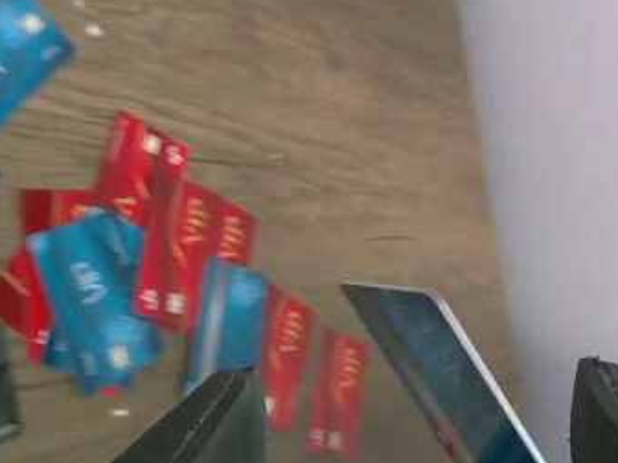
Prompt: To end up at the red VIP card seen at (337, 408), should the blue credit card seen at (6, 46) be nudged left or right?
Response: right

Prompt: quick one: in the image, would the red VIP card seen at (337, 408) go down or up to get to the blue credit card seen at (6, 46)?
Response: up

